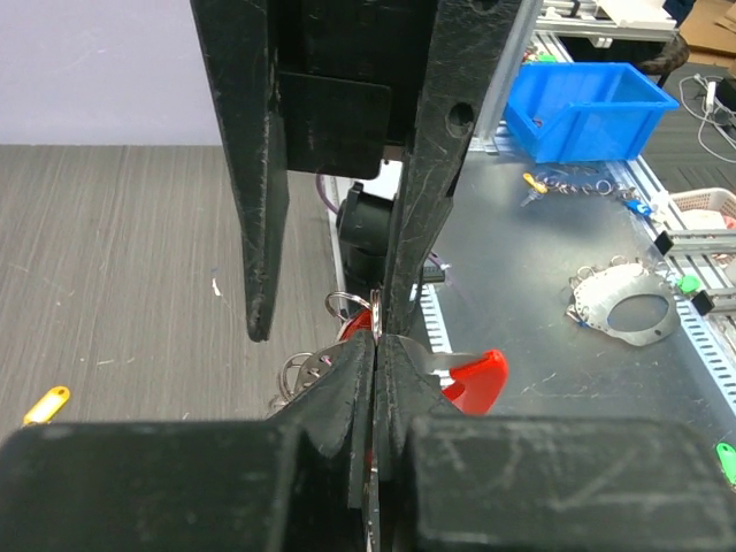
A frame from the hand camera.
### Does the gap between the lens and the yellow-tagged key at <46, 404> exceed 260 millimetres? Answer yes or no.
Yes.

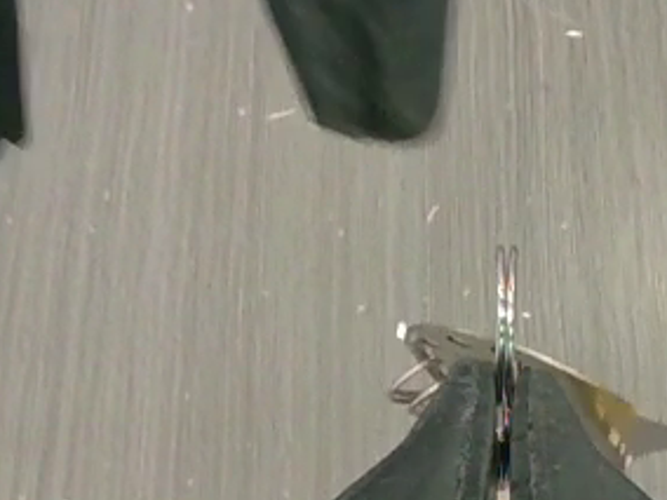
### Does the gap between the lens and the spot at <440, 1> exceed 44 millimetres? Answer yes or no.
Yes.

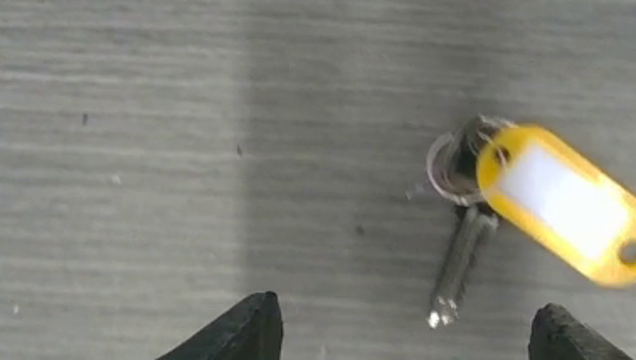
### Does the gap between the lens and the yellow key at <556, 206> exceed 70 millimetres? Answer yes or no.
Yes.

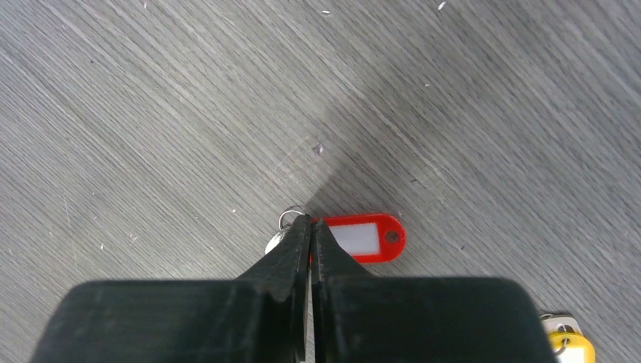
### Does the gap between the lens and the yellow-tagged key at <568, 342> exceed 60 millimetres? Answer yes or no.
Yes.

